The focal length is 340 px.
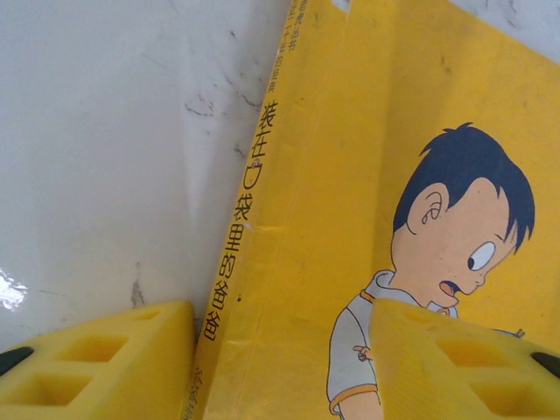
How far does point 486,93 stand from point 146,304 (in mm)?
107

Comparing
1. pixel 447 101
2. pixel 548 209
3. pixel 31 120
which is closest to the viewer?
pixel 31 120

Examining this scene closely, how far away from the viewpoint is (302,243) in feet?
0.27

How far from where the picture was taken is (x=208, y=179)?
0.08m

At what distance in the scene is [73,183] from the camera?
71 millimetres

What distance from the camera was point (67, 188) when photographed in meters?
0.07

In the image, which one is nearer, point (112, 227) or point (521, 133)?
point (112, 227)

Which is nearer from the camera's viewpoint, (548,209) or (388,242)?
(388,242)

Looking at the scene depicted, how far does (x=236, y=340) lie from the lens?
7.6cm

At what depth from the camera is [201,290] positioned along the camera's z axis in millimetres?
83

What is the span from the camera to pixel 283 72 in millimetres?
73

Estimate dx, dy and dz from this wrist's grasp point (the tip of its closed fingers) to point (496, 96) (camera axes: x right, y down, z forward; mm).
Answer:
(62, -62, 3)

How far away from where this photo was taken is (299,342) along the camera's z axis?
0.276ft

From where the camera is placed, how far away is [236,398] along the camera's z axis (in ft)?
0.25

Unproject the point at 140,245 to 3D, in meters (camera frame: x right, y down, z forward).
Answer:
(-0.031, 0.008, 0.077)

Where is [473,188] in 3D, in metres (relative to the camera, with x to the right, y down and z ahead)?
(0.057, -0.006, 0.100)

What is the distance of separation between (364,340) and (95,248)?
0.235ft

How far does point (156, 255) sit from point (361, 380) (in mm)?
66

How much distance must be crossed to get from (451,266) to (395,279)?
0.070 feet

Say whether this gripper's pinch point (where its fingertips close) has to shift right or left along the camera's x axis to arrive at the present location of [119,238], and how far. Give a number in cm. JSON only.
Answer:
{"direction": "left", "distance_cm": 3.6}

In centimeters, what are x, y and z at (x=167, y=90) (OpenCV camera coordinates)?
(-2.5, -2.6, 7.6)

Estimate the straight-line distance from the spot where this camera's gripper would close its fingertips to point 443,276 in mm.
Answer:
50

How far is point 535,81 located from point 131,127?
11.6 centimetres

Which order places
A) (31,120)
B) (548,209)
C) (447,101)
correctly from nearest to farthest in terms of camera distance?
(31,120) < (447,101) < (548,209)

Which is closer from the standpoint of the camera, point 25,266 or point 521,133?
point 25,266

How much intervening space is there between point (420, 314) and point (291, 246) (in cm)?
3.4
